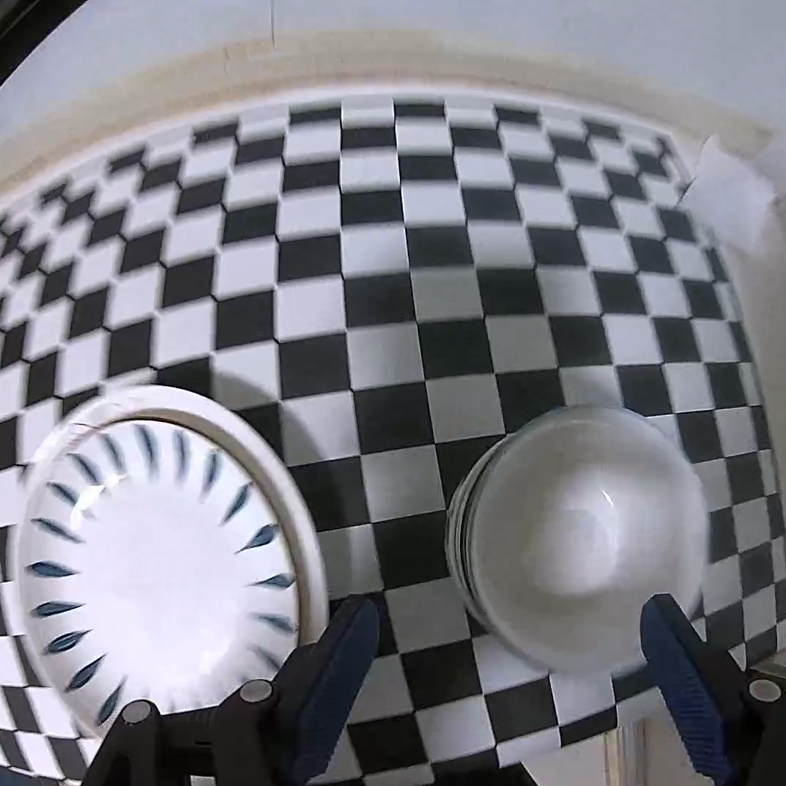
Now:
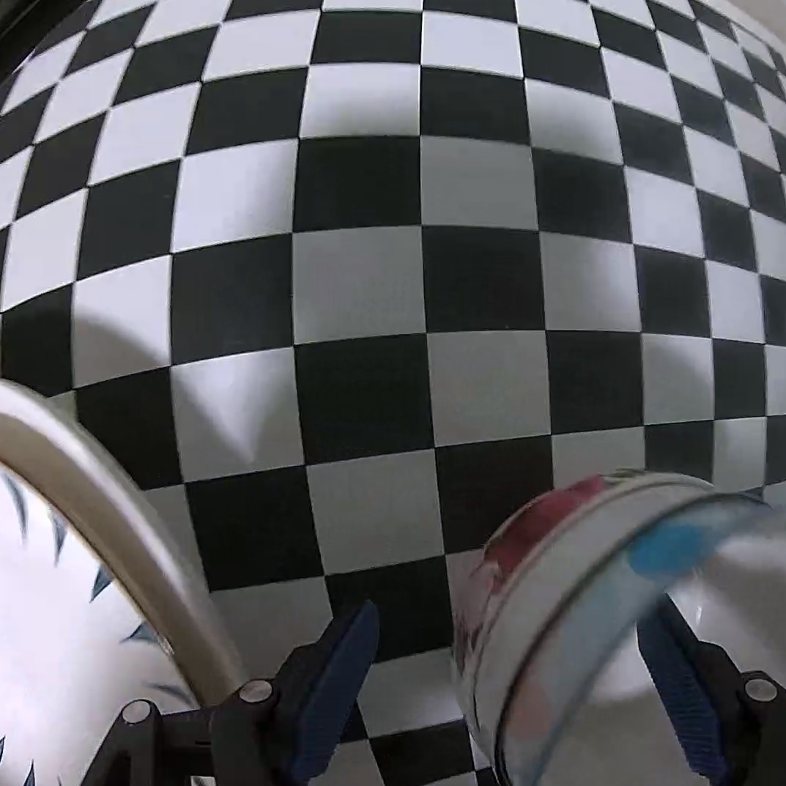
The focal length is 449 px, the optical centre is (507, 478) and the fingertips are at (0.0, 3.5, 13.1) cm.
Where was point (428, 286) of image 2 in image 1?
[424, 354]
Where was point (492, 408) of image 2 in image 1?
[468, 422]
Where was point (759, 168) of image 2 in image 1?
[645, 240]
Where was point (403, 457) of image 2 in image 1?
[417, 450]
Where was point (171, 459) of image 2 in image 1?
[281, 453]
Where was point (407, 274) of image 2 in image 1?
[411, 349]
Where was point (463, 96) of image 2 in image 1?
[431, 243]
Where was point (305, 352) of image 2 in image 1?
[358, 394]
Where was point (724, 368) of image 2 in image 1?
[627, 384]
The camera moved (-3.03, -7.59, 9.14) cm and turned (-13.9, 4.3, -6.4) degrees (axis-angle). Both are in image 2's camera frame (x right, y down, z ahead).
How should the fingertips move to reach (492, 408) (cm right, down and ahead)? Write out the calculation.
Match in image 1: (468, 422)
Lens distortion: small
Without the rotation = (468, 422) rotated by (13.9, -4.3, 6.4) degrees = (443, 298)
Shift in y = 298 - 408 = -110 px
Pixels from centre = 298 - 478 = -180 px
Depth = (focal length * move down - pixels from centre * move ahead) / shift = (449 * (-7.59) - (-180) * 9.14) / (-110) = (-3407.91 - (-1645.2)) / (-110) = -1762.71 / (-110) = 16.0 cm
Right of the camera = (x - centre x) * depth / focal length = (492 - 507) * 16.0 / 449 = -0.5 cm
Down from the camera = (y - centre y) * depth / focal length = (408 - 478) * 16.0 / 449 = -2.5 cm
From the fingertips = (right, down, depth) - fingertips = (-0.5, -2.5, 16.0) - (0.0, 3.5, 13.1) = (-0.5, -6.0, 2.9) cm
If I closed now, would that point be between the fingertips? no
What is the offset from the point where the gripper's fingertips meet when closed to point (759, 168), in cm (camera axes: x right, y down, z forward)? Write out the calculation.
Match in image 1: (645, 240)
Lens distortion: too large to triangulate
Estimated depth ~ 18.3 cm
Right of the camera ~ 14.7 cm
Down from the camera ~ -18.0 cm
From the fingertips = (right, down, depth) - fingertips = (14.7, -18.0, 18.3) - (0.0, 3.5, 13.1) = (14.7, -21.5, 5.2) cm
If I closed now, would that point be between the fingertips? no
